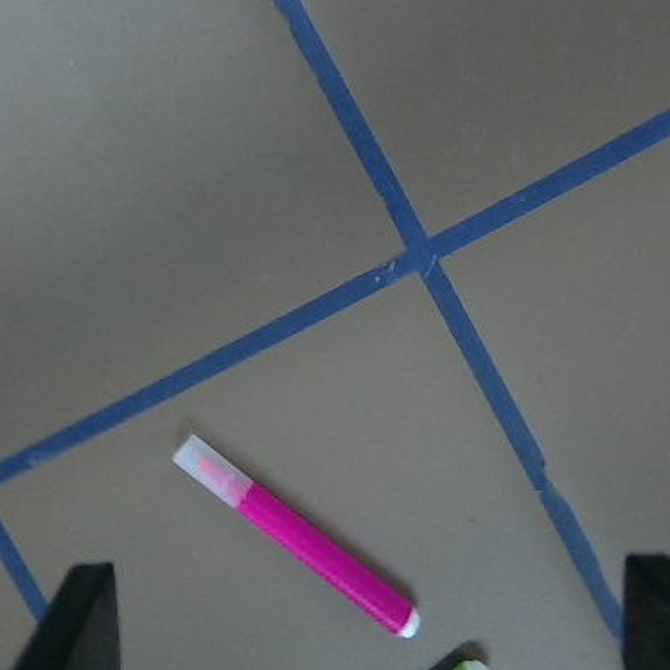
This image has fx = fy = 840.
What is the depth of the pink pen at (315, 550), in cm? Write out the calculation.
Physical size ≈ 13.2 cm
Opposite edges: (182, 446), (417, 630)
Apparent size = √((417 - 182)² + (630 - 446)²) = 298 px
Depth = focal length · physical size / apparent size = 840 · 13.2 / 298 = 37.2 cm
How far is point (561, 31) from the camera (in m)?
0.343
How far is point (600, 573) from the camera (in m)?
0.368
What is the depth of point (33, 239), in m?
0.381
